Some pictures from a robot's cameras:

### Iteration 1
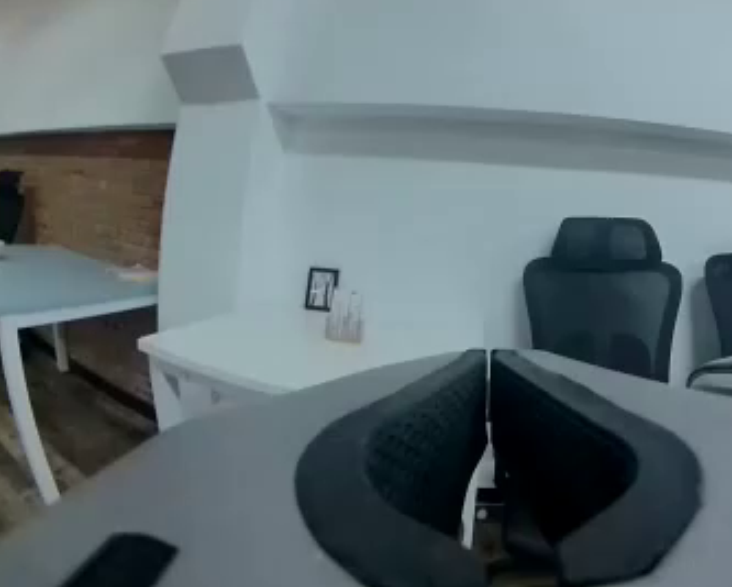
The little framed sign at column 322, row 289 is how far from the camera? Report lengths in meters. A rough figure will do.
1.26

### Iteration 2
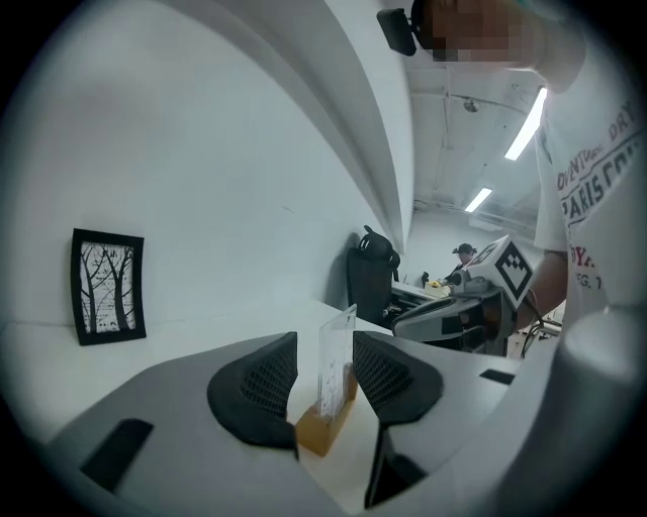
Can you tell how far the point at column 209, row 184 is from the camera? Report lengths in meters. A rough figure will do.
0.22
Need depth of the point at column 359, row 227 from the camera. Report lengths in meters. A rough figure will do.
0.91
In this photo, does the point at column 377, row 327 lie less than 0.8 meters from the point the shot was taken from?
Yes.
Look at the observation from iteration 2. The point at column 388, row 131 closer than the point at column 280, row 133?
No.
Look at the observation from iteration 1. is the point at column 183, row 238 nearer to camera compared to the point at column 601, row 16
No.
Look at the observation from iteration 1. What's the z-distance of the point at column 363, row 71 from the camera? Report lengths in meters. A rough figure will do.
0.96
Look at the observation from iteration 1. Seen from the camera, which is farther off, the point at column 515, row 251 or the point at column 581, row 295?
point at column 515, row 251
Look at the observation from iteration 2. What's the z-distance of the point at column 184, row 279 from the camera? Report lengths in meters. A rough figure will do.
0.21
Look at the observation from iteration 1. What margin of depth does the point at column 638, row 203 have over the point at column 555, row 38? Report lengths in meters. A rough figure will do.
0.15
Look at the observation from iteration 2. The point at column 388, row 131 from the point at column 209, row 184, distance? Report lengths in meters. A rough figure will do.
0.70
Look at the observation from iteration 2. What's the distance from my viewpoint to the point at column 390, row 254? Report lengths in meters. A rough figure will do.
1.02
